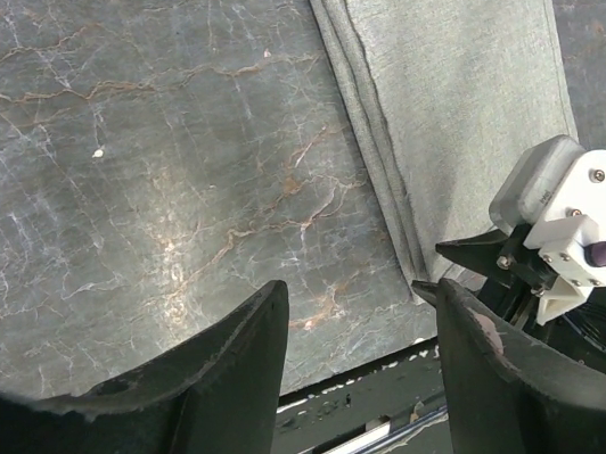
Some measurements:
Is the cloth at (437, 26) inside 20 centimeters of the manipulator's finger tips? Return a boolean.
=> false
